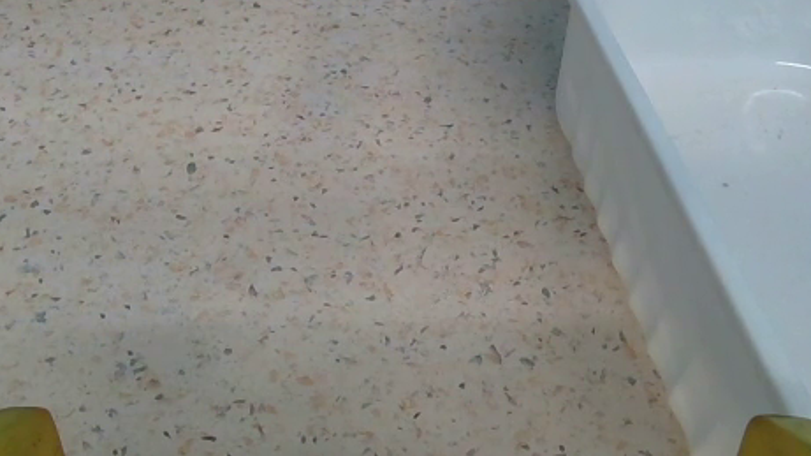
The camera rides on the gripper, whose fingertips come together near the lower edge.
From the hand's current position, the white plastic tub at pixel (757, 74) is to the right.
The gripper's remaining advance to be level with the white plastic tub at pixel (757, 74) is 0.211 metres.
